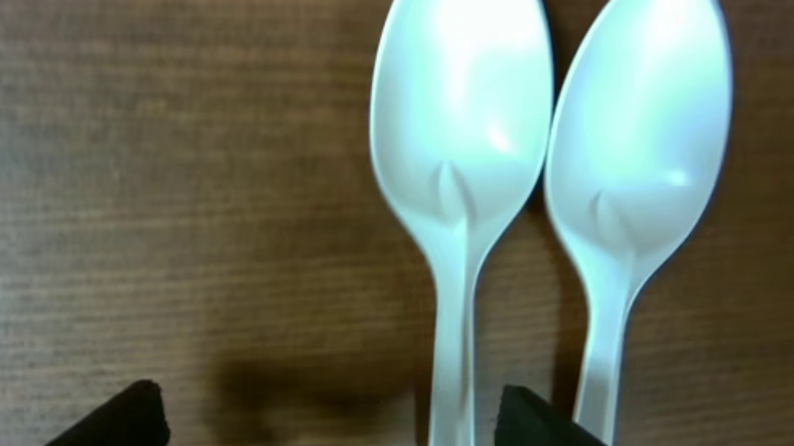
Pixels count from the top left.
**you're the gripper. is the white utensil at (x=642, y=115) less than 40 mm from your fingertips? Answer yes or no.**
No.

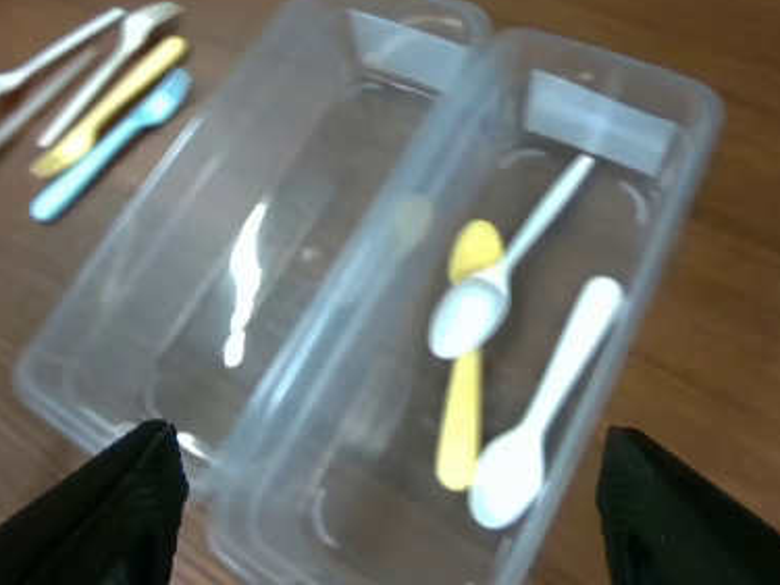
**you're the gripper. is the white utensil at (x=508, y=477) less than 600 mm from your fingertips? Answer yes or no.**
Yes.

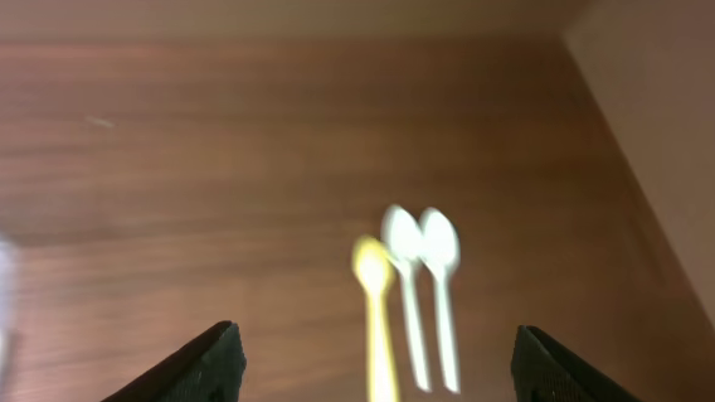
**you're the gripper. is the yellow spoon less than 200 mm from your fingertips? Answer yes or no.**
No.

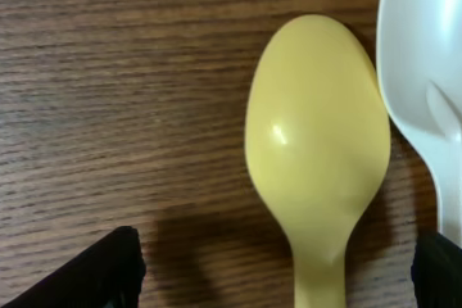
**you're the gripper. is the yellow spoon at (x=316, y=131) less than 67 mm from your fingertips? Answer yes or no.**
Yes.

